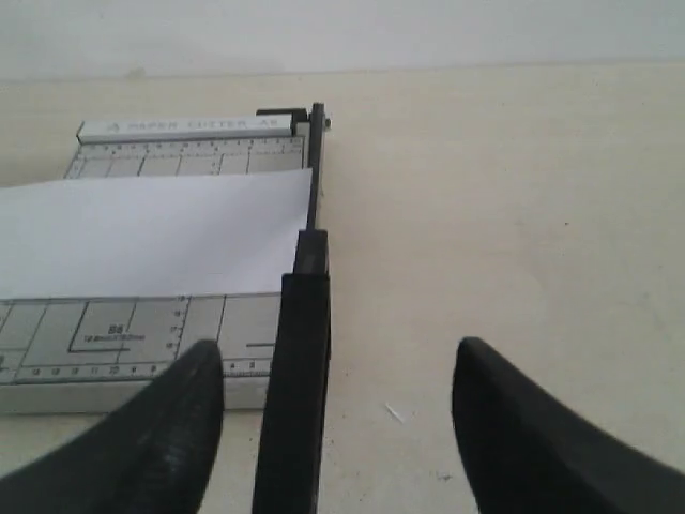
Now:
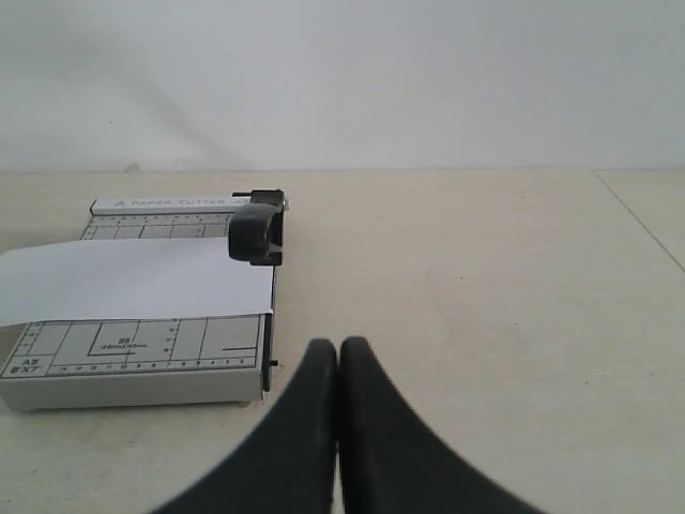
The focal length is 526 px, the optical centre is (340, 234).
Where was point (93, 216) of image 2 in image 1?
[81, 145]
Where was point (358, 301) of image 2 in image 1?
[423, 259]
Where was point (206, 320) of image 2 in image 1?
[223, 300]
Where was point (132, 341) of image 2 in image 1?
[126, 330]
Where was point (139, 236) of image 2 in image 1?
[138, 172]
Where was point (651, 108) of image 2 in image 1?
out of view
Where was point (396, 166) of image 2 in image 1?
[468, 63]
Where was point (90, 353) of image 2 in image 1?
[71, 349]
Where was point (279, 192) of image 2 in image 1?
[318, 106]
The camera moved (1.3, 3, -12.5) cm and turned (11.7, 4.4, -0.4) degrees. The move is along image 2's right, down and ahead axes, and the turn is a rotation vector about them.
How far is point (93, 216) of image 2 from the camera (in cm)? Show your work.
Same point in image 1: (81, 145)
Lens distortion: small
Corrected for the turn = (81, 145) rotated by (-11.7, -4.4, 0.4) degrees = (33, 250)
Shift in x = 33 - 93 = -60 px
Pixels from centre = 33 - 340 = -307 px
Depth = (focal length * move right - pixels from centre * move ahead) / shift = (526 * 1.3 - (-307) * (-12.5)) / (-60) = (683.8 - 3837.5) / (-60) = -3153.7 / (-60) = 52.6 cm
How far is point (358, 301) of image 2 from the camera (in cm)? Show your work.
Same point in image 1: (423, 259)
Lens distortion: small
Corrected for the turn = (423, 259) rotated by (-11.7, -4.4, 0.4) degrees = (383, 369)
Shift in y = 369 - 301 = 68 px
Pixels from centre = 369 - 234 = 135 px
Depth = (focal length * move down - pixels from centre * move ahead) / shift = (526 * 3 - 135 * (-12.5)) / 68 = (1578 - (-1687.5)) / 68 = 3265.5 / 68 = 48.0 cm
